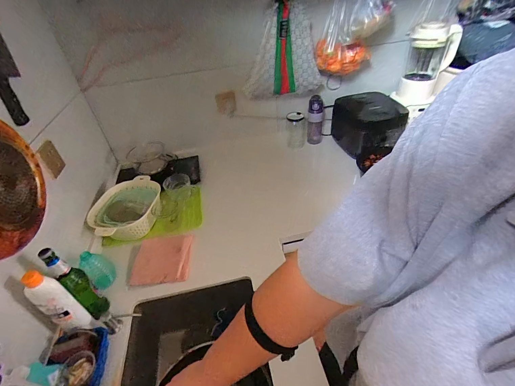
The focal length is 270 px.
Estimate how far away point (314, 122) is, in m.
1.31
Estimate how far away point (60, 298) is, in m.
0.59
